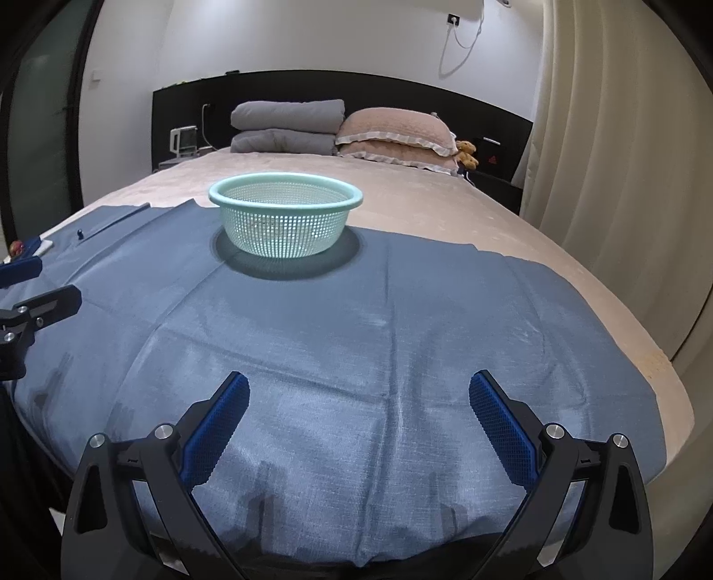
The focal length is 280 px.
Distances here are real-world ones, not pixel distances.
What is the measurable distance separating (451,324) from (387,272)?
0.110 meters

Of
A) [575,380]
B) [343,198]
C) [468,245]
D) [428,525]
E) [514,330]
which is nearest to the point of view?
[428,525]

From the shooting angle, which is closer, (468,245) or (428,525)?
(428,525)

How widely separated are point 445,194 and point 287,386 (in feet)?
2.687

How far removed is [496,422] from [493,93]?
2.197m

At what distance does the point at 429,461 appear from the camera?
0.494 feet

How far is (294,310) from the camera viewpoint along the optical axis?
0.252m

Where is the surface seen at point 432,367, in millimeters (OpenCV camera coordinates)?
(61, 57, 213)

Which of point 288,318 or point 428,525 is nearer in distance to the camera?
point 428,525

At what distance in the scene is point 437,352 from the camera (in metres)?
0.228

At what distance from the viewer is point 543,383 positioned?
0.667 ft

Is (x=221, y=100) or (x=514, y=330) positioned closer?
(x=514, y=330)

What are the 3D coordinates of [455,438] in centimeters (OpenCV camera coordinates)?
(6.9, 9.8, 16.3)

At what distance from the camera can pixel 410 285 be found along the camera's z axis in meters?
0.315

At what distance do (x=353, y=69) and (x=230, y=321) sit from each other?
192.8cm

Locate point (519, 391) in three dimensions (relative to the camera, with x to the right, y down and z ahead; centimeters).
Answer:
(14.0, 8.1, 19.7)

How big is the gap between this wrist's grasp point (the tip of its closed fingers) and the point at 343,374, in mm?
74

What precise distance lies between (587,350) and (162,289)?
0.497m

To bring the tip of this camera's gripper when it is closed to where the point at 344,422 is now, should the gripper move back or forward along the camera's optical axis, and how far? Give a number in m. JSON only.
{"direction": "forward", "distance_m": 0.039}

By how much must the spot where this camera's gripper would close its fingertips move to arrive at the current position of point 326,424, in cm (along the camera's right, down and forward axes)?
(-2.1, 4.7, 3.7)

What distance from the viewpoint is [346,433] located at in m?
0.162

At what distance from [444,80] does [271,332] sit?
2023mm

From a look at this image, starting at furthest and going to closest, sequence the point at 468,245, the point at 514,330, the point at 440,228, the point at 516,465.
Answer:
the point at 440,228, the point at 468,245, the point at 514,330, the point at 516,465

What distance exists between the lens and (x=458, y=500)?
129 mm

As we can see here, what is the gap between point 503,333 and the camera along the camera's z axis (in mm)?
258

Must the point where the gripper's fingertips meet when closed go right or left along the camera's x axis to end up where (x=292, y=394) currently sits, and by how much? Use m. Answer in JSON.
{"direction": "left", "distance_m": 0.046}

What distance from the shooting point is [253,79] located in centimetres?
136.0
